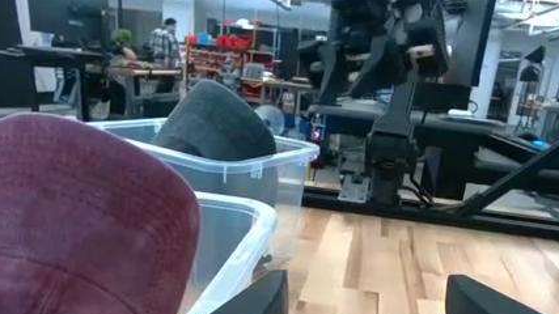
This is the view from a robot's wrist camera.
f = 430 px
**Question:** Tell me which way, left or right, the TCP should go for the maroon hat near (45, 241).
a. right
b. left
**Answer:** b

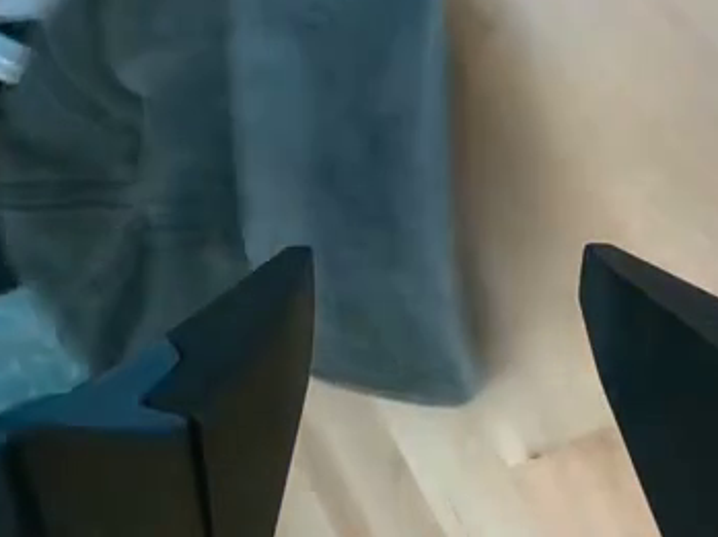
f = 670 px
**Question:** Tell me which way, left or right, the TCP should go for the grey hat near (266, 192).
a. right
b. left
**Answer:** b

